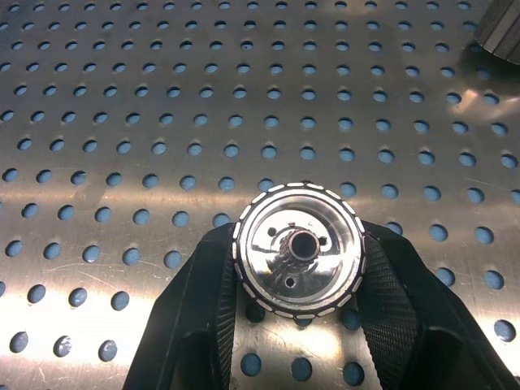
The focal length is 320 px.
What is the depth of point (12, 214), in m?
0.127
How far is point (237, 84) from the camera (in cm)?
15.7
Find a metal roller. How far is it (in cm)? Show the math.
Location: (298, 248)
Edge pixels: (299, 183), (299, 318)
Size in the image = 318 - 183 = 135 px
Actual size ≈ 3.7 cm
Distance = focal length · actual size / size in the image = 320 · 3.7 / 135 = 8.8 cm
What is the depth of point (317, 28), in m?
0.170
